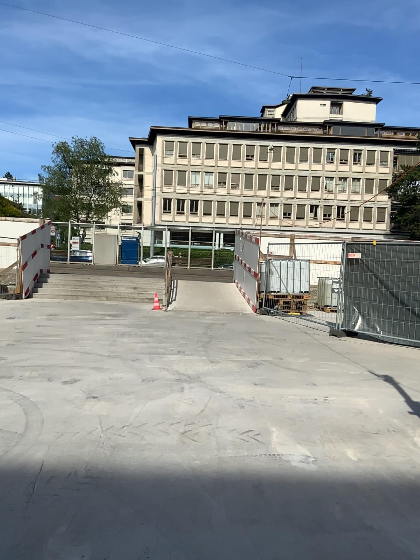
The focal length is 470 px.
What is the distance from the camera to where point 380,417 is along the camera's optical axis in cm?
475

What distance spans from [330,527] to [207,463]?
1.05 m

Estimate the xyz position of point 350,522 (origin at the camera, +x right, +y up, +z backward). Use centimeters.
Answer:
(87, -154, -288)

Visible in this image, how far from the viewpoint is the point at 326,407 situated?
197 inches

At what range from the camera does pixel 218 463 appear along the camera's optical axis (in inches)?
141

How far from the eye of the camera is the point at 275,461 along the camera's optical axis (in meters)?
3.66

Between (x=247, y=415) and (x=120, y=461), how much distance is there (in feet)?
5.03

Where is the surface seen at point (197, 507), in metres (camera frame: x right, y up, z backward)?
(-0.08, -1.49, -2.98)

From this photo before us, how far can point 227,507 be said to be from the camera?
300 centimetres

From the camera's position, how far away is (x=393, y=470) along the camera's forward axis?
3.59 m

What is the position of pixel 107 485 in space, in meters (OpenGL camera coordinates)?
(-0.69, -1.44, -3.16)

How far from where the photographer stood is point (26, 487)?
10.1 ft

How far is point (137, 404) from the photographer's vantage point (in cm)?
480

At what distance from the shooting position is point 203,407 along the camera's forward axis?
481cm
